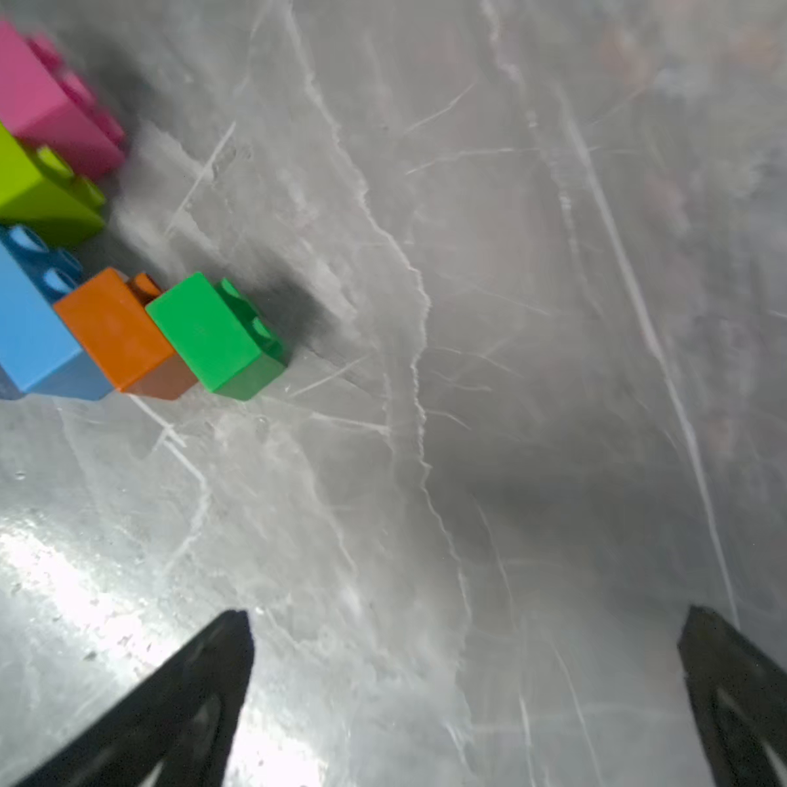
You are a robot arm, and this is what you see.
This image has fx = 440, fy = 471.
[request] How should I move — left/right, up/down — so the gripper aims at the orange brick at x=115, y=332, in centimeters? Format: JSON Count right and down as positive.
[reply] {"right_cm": -10.3, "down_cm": -4.2}
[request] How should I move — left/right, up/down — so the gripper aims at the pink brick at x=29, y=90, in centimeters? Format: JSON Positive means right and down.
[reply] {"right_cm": -13.4, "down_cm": -10.3}
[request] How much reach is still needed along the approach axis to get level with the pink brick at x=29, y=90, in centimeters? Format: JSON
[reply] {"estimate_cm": 9.6}
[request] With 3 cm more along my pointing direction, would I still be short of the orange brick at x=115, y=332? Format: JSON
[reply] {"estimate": true}
